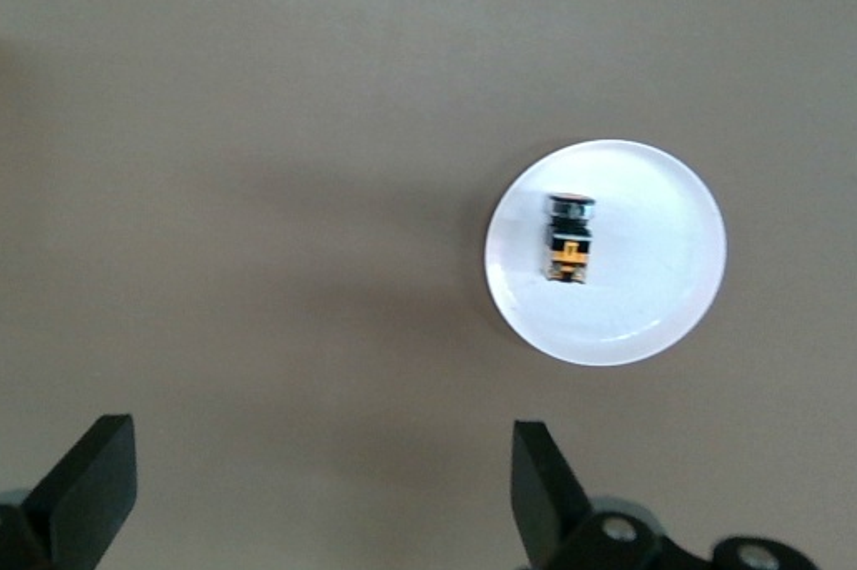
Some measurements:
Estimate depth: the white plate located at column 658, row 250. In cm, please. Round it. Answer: About 51 cm.
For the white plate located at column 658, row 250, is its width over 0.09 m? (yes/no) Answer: yes
